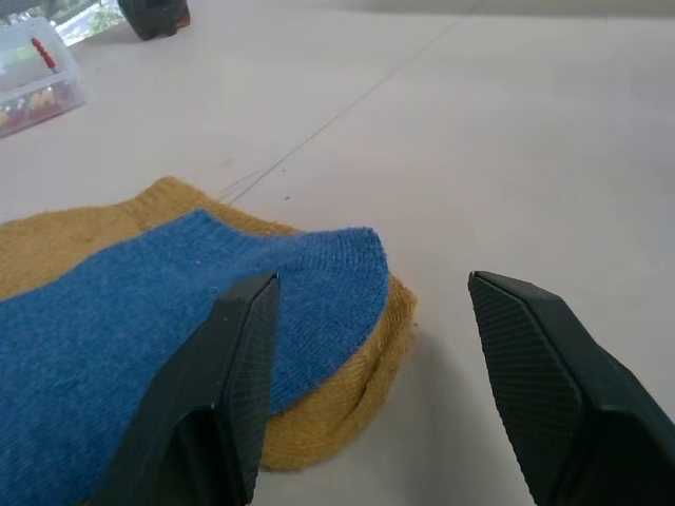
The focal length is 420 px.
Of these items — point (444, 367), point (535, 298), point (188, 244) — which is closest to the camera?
point (535, 298)

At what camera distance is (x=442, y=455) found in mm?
90

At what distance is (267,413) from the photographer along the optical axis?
92 mm

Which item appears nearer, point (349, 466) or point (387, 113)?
point (349, 466)

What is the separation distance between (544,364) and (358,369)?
0.156 feet

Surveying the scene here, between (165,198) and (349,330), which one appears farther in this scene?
(165,198)

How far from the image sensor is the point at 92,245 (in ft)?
0.499

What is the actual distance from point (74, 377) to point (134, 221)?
0.078 metres

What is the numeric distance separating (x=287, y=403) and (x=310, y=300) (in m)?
0.026

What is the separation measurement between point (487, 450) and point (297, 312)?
5.4 cm

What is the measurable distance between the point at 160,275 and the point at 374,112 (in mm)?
131

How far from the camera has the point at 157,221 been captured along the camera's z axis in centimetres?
16.3

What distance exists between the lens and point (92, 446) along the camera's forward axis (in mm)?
88

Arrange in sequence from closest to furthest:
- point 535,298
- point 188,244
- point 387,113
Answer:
point 535,298, point 188,244, point 387,113

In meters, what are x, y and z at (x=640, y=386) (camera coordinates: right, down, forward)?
(0.045, 0.020, 0.061)

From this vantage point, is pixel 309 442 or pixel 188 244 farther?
pixel 188 244

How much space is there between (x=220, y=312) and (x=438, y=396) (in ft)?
0.181

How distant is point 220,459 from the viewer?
0.062 m

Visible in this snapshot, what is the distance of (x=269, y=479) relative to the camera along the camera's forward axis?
92 millimetres

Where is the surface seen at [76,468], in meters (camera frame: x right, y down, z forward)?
(-0.054, 0.044, 0.085)

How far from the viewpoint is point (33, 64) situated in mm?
313

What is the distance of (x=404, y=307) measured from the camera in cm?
11.8

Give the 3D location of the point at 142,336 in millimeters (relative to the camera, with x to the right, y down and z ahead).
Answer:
(-51, 22, 109)
